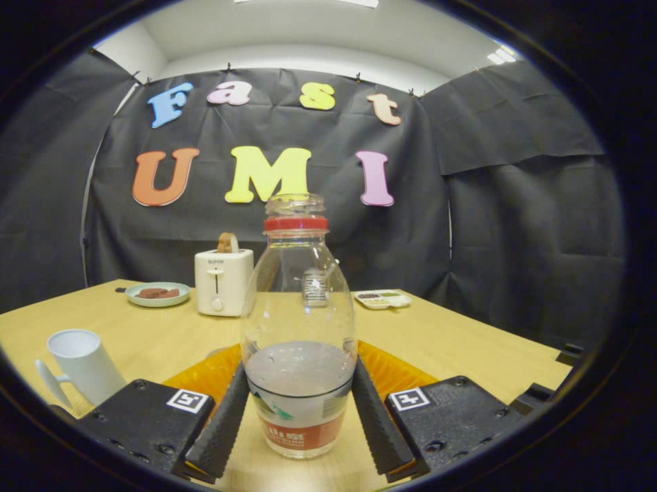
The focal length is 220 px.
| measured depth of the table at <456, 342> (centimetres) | 36.5 |
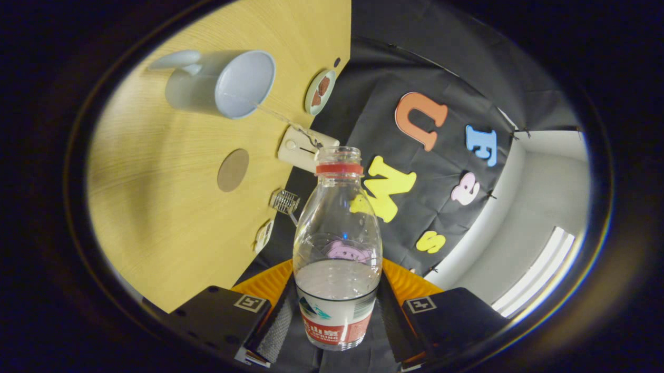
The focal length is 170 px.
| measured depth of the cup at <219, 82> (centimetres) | 8.2 |
